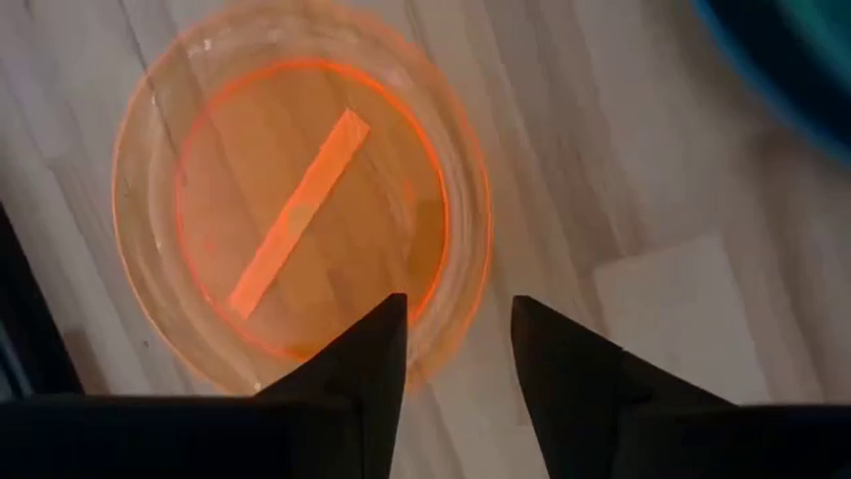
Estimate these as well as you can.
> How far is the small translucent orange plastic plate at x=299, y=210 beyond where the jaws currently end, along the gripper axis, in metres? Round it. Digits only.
0.07
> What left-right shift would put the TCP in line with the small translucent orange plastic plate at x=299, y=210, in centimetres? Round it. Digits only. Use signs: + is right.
-6
